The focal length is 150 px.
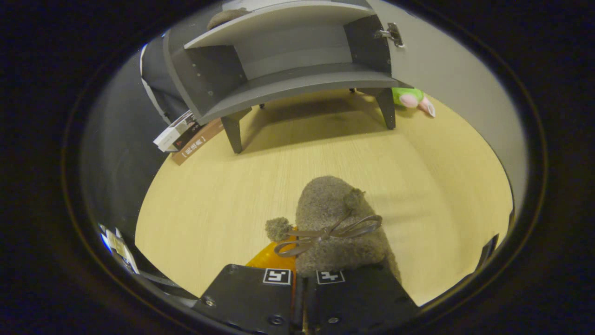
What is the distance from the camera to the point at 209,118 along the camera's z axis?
132 mm

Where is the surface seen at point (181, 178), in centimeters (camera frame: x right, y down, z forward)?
(-20.7, 1.7, 19.3)

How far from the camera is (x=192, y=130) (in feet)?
0.715

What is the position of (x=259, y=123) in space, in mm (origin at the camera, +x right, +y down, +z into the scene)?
(-77, -95, 250)

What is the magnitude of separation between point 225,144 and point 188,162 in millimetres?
90

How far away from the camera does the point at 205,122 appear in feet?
0.439

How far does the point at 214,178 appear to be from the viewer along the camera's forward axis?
0.175 metres

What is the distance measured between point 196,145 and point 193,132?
31 millimetres

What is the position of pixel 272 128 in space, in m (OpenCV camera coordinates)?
(-0.047, -0.074, 0.227)

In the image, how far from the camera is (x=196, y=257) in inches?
4.02

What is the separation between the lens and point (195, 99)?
0.374 ft

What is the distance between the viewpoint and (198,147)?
23.8 cm

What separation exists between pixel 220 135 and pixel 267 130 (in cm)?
10.7

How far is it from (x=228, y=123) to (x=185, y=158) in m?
0.149

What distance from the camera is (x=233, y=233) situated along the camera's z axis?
4.76 inches

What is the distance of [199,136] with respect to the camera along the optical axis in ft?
0.751
